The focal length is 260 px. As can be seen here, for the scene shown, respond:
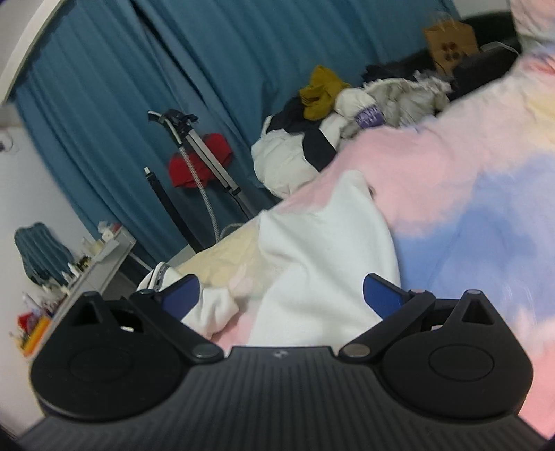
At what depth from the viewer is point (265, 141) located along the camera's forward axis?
51.73 inches

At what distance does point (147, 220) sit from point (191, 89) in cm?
103.6

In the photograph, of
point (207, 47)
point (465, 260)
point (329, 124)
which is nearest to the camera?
point (465, 260)

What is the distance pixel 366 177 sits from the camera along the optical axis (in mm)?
435

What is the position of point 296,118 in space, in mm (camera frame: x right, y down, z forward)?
(65, -481, 1202)

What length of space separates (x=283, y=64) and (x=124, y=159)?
4.140 ft

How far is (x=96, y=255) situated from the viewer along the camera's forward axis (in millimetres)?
1437

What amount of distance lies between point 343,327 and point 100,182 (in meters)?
2.09

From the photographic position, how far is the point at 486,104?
38.7 centimetres

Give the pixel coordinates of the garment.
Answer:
(322, 260)

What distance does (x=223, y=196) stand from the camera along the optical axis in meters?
1.66

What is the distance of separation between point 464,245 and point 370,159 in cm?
25.4

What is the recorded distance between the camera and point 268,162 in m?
1.16

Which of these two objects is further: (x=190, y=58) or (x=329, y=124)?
(x=190, y=58)

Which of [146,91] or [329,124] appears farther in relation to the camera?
[146,91]

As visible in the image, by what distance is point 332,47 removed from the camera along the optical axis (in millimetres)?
1267

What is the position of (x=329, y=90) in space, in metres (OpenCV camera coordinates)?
(0.202, -0.554, 1.023)

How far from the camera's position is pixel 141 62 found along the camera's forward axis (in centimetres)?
126.3
